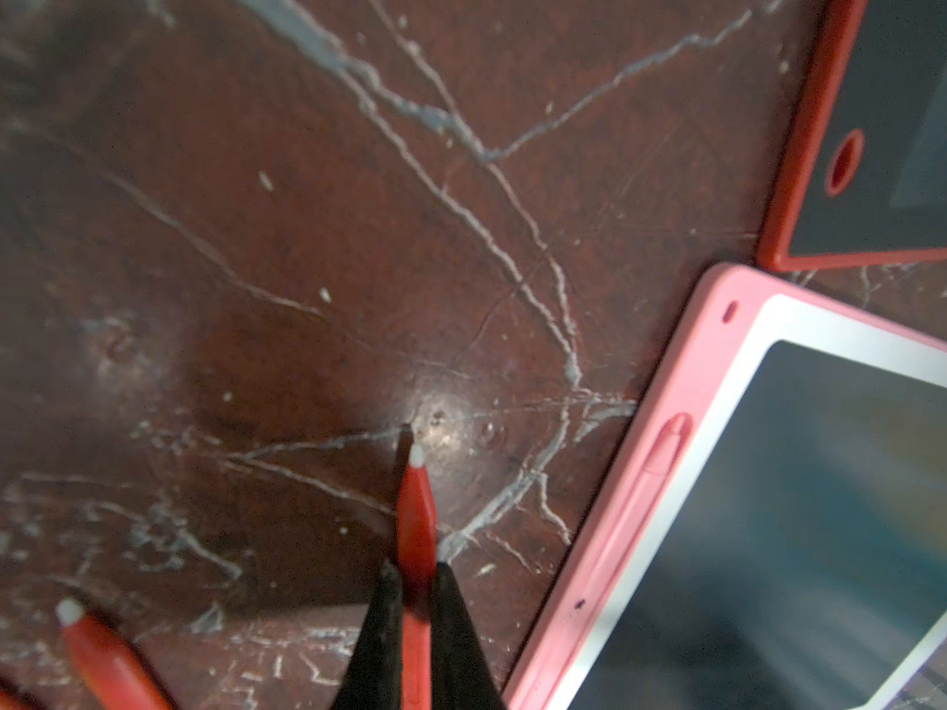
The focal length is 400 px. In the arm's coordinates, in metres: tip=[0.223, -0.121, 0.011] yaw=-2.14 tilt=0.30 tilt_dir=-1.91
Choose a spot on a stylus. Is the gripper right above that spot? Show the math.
Stylus: at (415, 509)
Spot straight below the gripper: (415, 578)
Offset right in the image ≈ -0.001 m
Offset up in the image ≈ 0.023 m
Image right, in the arm's axes = (cos(yaw), sin(yaw)) = (cos(-2.14), sin(-2.14)) = (-0.539, -0.842)
Image up, in the arm's axes = (-sin(yaw), cos(yaw)) = (0.842, -0.539)
Move = offset right × image right + offset up × image up = -0.001 × (-0.539, -0.842) + 0.023 × (0.842, -0.539) = (0.020, -0.012) m
Target = tip + move = (0.223, -0.121) + (0.020, -0.012) = (0.243, -0.133) m
Distance to move = √(0.020² + (-0.012)²) = 0.023 m
Lined up (within 0.02 m)? 0.023 ≥ 0.02, so no
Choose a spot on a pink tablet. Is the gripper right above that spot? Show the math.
Pink tablet: at (695, 381)
Spot straight below the gripper: (415, 578)
Offset right in the image ≈ 0.066 m
Offset up in the image ≈ 0.042 m
Image right, in the arm's axes = (cos(yaw), sin(yaw)) = (cos(-2.14), sin(-2.14)) = (-0.539, -0.842)
Image up, in the arm's axes = (-sin(yaw), cos(yaw)) = (0.842, -0.539)
Move = offset right × image right + offset up × image up = 0.066 × (-0.539, -0.842) + 0.042 × (0.842, -0.539) = (0.000, -0.078) m
Target = tip + move = (0.223, -0.121) + (0.000, -0.078) = (0.223, -0.199) m
Distance to move = √(0.000² + (-0.078)²) = 0.078 m
Lined up (within 0.02 m)? 0.078 ≥ 0.02, so no
